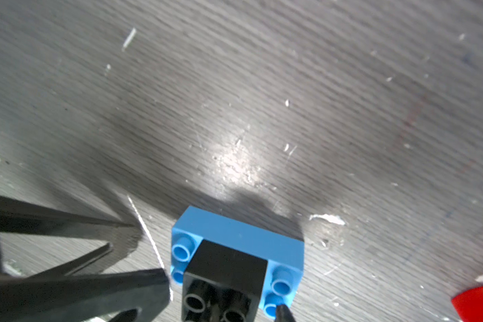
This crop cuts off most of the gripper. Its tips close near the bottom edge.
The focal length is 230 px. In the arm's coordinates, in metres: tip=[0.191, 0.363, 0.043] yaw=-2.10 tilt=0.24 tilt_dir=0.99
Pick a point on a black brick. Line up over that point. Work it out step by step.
Black brick: at (226, 272)
Where the gripper would land: (253, 315)
Offset right in the image: about -0.011 m
Offset up in the image: about 0.018 m
Image right, in the arm's axes = (cos(yaw), sin(yaw)) = (cos(-2.10), sin(-2.10)) = (-0.505, -0.863)
Image up, in the arm's axes = (-sin(yaw), cos(yaw)) = (0.863, -0.505)
Move = offset right * image right + offset up * image up = -0.011 * (-0.505, -0.863) + 0.018 * (0.863, -0.505) = (0.021, 0.000) m
New position = tip + move = (0.191, 0.363) + (0.021, 0.000) = (0.212, 0.363) m
Length of the move = sqrt(0.021^2 + 0.000^2) = 0.021 m
Already lined up (within 0.02 m)? 0.021 >= 0.02, so no
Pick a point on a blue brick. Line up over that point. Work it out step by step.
Blue brick: at (238, 237)
Where the gripper would land: (253, 315)
Offset right in the image: about -0.012 m
Offset up in the image: about 0.019 m
Image right, in the arm's axes = (cos(yaw), sin(yaw)) = (cos(-2.10), sin(-2.10)) = (-0.505, -0.863)
Image up, in the arm's axes = (-sin(yaw), cos(yaw)) = (0.863, -0.505)
Move = offset right * image right + offset up * image up = -0.012 * (-0.505, -0.863) + 0.019 * (0.863, -0.505) = (0.022, 0.001) m
New position = tip + move = (0.191, 0.363) + (0.022, 0.001) = (0.213, 0.364) m
Length of the move = sqrt(0.022^2 + 0.001^2) = 0.022 m
Already lined up (within 0.02 m)? 0.022 >= 0.02, so no
